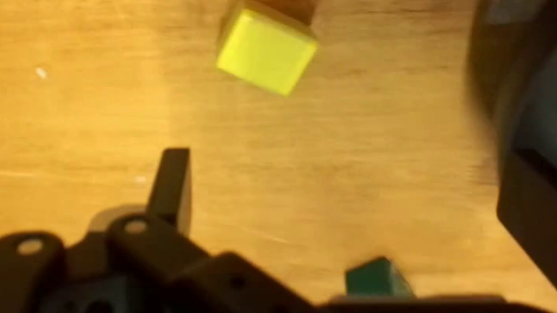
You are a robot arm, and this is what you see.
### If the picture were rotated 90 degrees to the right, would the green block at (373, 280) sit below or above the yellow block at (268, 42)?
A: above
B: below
B: below

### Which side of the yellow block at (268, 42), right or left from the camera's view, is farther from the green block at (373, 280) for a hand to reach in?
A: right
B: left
B: left

